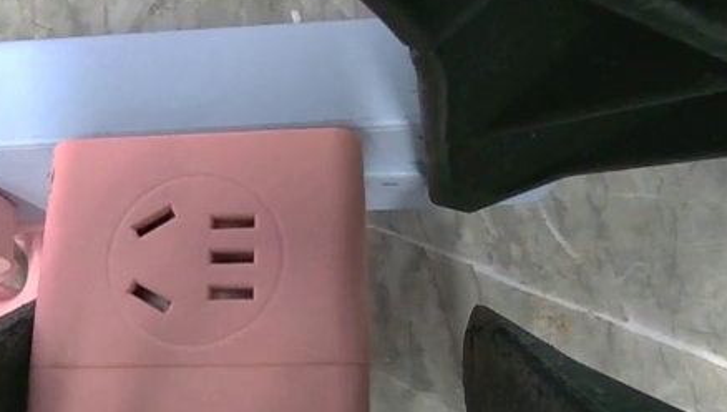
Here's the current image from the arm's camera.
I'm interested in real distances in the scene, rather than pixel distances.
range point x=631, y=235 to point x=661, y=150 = 82 mm
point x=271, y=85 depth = 142 mm
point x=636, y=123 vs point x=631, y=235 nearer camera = Point x=636, y=123
